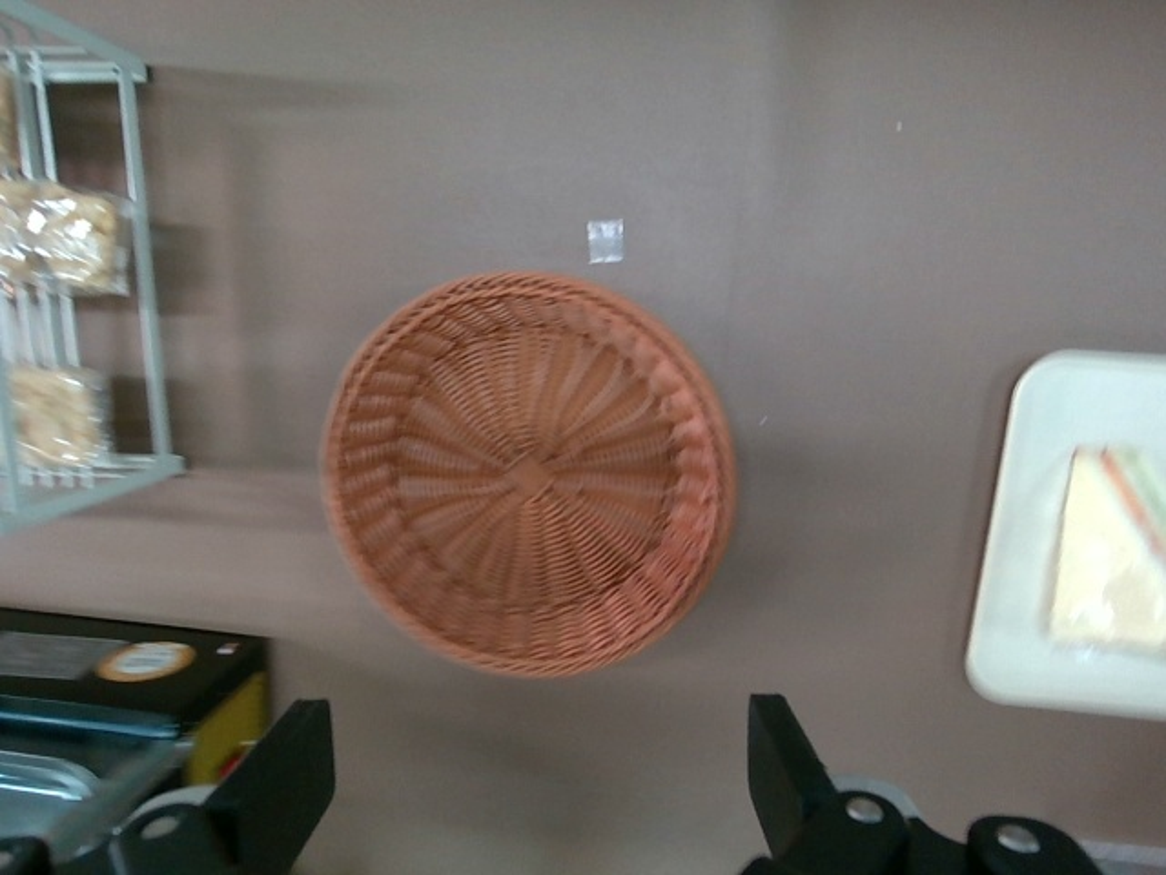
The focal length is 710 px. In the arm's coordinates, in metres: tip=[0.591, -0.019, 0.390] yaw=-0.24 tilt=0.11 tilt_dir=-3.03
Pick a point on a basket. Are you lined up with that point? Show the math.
Basket: pixel (531, 474)
Going straight down, the gripper lands at: (619, 417)
Offset right in the picture ~ -0.067 m
Offset up in the picture ~ -0.044 m
Picture right, in the arm's axes = (cos(yaw), sin(yaw)) = (cos(-0.24), sin(-0.24)) = (0.971, -0.238)
Picture up, in the arm's axes = (-sin(yaw), cos(yaw)) = (0.238, 0.971)
Move = offset right * picture right + offset up * picture up = -0.067 * (0.971, -0.238) + (-0.044) * (0.238, 0.971) = (-0.076, -0.027) m
New position = tip + move = (0.591, -0.019) + (-0.076, -0.027) = (0.515, -0.046) m
Distance to move = sqrt((-0.076)**2 + (-0.027)**2) = 0.081 m
Lined up (within 0.02 m)? 0.081 >= 0.02, so no
